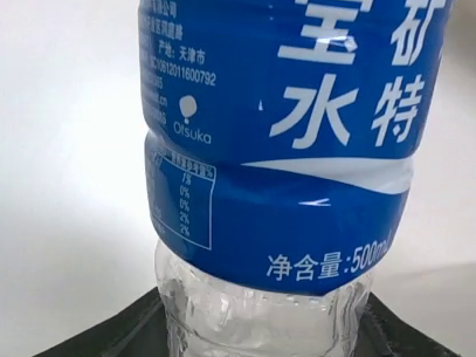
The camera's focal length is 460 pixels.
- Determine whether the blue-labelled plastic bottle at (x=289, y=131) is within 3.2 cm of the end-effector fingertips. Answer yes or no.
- No
